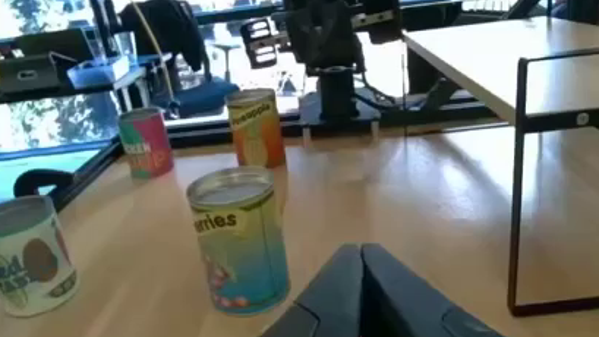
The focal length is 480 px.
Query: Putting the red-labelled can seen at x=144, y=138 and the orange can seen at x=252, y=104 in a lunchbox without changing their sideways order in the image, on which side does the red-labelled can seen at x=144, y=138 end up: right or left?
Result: Left
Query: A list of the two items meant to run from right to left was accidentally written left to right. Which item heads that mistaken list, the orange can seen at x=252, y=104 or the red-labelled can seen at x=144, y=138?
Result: The red-labelled can
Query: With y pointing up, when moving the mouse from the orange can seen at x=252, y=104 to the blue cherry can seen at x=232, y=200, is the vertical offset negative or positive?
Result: Negative
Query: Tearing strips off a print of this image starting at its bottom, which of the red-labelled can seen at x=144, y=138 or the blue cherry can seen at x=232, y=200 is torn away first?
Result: The blue cherry can
